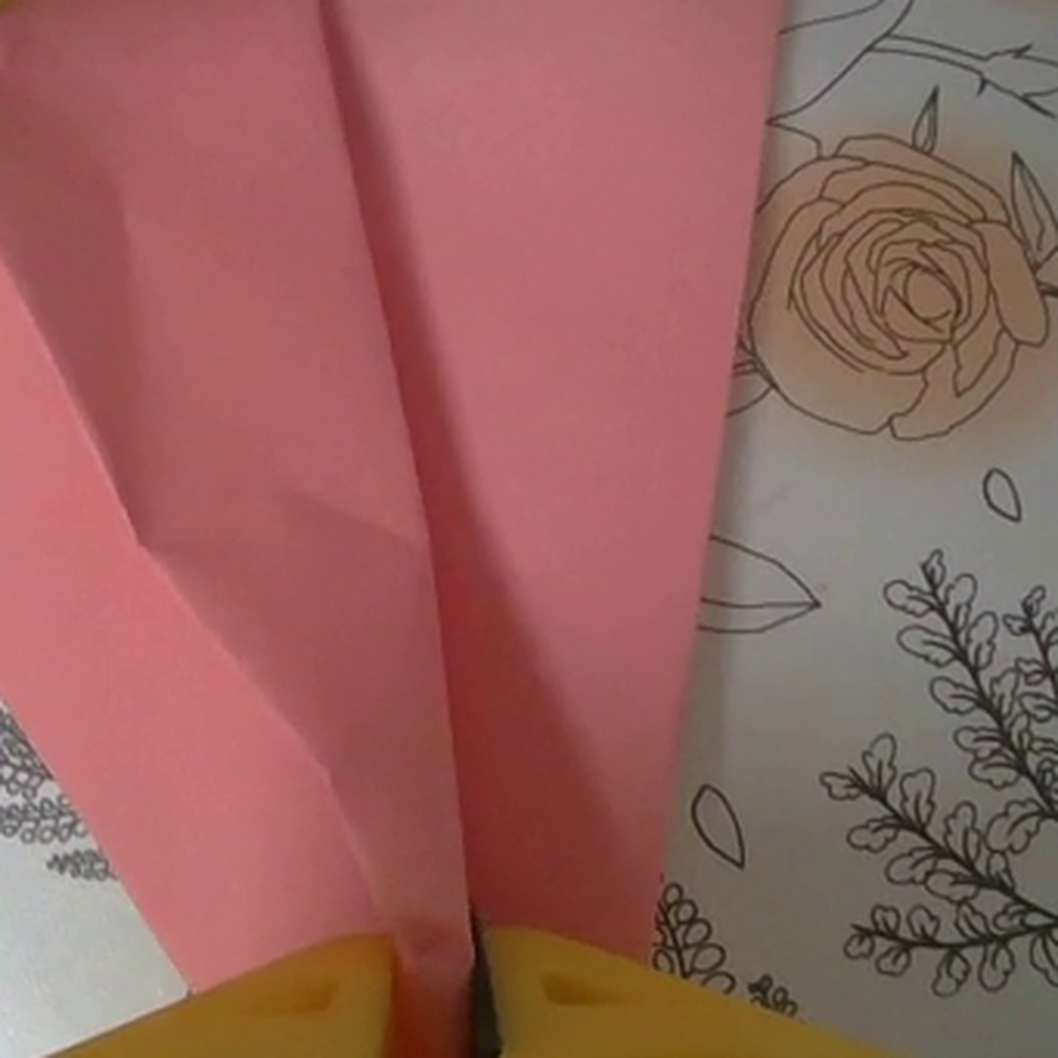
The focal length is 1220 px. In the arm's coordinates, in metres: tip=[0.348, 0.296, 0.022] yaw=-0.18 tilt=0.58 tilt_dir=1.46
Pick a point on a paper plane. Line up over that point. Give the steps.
Paper plane: pixel (358, 339)
Spot straight below the gripper: (443, 962)
Offset right in the picture ≈ -0.006 m
Offset up in the picture ≈ 0.051 m
Picture right, in the arm's axes = (cos(yaw), sin(yaw)) = (cos(-0.18), sin(-0.18)) = (0.984, -0.179)
Picture up, in the arm's axes = (-sin(yaw), cos(yaw)) = (0.179, 0.984)
Move = offset right * picture right + offset up * picture up = -0.006 * (0.984, -0.179) + 0.051 * (0.179, 0.984) = (0.003, 0.051) m
Target = tip + move = (0.348, 0.296) + (0.003, 0.051) = (0.351, 0.347) m
Length of the move = sqrt(0.003^2 + 0.051^2) = 0.051 m
Already lined up (within 0.02 m)? 0.051 >= 0.02, so no
